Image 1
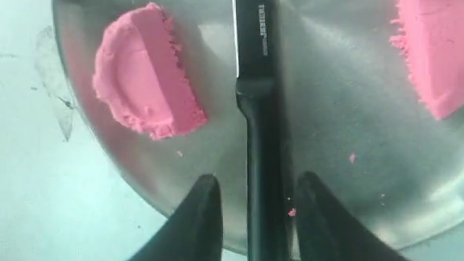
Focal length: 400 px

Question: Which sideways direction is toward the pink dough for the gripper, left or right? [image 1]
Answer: Right

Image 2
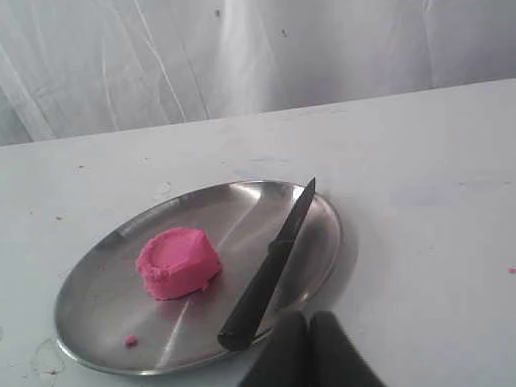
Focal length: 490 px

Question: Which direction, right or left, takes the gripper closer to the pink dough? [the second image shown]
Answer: Left

